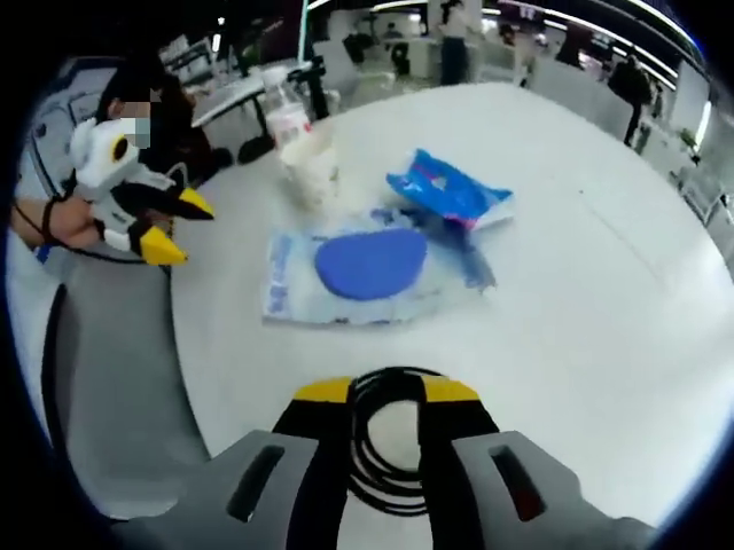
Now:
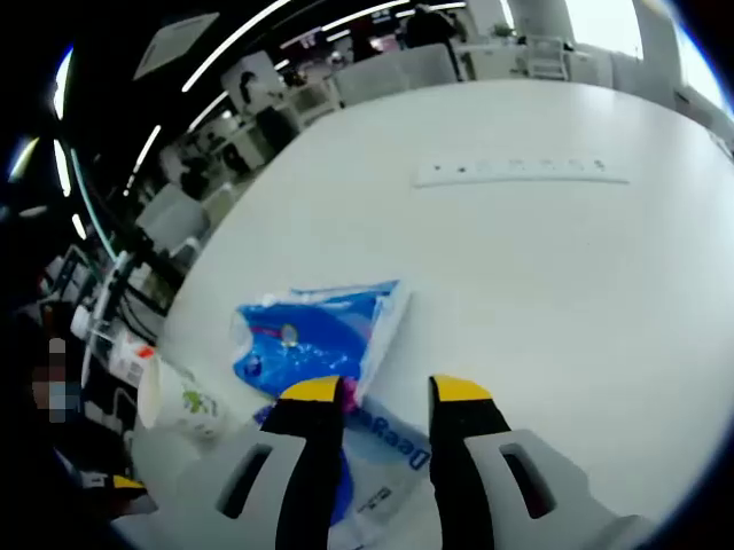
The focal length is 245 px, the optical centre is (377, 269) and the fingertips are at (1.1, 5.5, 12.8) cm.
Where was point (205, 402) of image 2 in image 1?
[338, 183]
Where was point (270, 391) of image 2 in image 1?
[409, 198]
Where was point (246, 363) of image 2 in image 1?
[398, 178]
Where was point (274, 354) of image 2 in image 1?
[424, 184]
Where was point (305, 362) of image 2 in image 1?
[443, 198]
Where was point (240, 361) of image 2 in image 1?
[394, 174]
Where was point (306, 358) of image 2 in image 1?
[444, 196]
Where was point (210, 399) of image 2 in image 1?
[340, 185]
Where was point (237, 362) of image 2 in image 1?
[392, 174]
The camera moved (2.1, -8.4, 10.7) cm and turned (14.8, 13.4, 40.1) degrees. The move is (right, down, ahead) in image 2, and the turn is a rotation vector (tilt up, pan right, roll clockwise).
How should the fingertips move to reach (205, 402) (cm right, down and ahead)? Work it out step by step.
In image 1: (338, 183)
Lens distortion: too large to triangulate
Depth by eye ~ 15.9 cm
Right of the camera ~ -15.9 cm
Down from the camera ~ 12.4 cm
Offset = (right, down, depth) - fingertips = (-15.9, 12.4, 15.9) - (1.1, 5.5, 12.8) = (-17.0, 6.9, 3.1) cm
If I closed now, would that point be between the fingertips? no
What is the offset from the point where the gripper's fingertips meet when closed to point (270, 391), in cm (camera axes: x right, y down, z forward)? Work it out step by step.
In image 1: (409, 198)
Lens distortion: too large to triangulate
Depth by eye ~ 14.6 cm
Right of the camera ~ -7.7 cm
Down from the camera ~ 8.7 cm
Offset = (right, down, depth) - fingertips = (-7.7, 8.7, 14.6) - (1.1, 5.5, 12.8) = (-8.8, 3.2, 1.8) cm
If I closed now, would that point be between the fingertips? no
